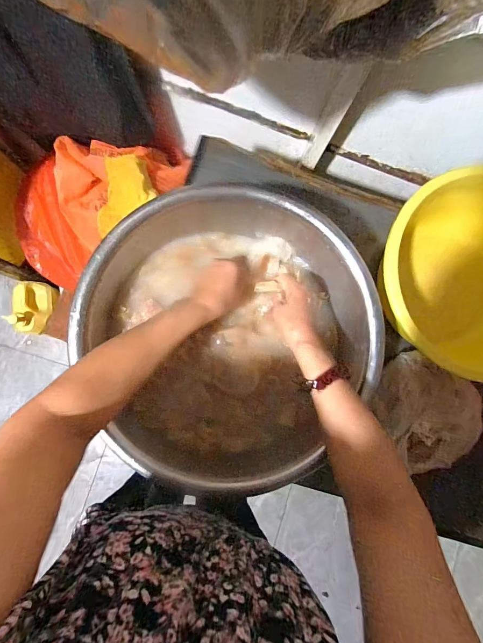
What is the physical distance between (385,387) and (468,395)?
0.509 feet

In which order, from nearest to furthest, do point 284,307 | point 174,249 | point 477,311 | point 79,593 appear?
point 79,593, point 284,307, point 174,249, point 477,311

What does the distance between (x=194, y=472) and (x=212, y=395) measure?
0.381 ft

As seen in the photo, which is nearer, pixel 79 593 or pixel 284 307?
pixel 79 593

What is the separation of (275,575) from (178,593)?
3.58 inches

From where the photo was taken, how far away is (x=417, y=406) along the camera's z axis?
22.35 inches

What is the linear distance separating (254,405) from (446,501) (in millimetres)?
600

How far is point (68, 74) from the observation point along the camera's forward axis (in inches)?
27.26

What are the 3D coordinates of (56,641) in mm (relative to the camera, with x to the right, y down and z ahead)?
(-107, 186, 172)

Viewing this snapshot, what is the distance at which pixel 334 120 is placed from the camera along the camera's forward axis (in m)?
0.632

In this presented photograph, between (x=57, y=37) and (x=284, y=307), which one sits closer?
(x=284, y=307)

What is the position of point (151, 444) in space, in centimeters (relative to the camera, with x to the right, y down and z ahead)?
(-13.2, 18.1, 44.8)

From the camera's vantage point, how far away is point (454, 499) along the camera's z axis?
0.734 meters

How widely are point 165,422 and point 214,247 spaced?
0.307 meters

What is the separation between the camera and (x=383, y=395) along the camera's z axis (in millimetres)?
572

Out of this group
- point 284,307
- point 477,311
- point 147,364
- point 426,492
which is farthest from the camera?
point 426,492

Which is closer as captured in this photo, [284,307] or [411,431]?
[284,307]

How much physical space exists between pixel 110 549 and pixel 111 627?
2.39 inches

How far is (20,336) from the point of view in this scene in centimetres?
132.4

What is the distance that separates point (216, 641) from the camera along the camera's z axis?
0.641 feet

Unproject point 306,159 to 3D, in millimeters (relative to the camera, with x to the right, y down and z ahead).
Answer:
(153, -382, 751)

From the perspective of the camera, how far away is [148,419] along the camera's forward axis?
0.454 meters

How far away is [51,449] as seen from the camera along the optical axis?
269 mm
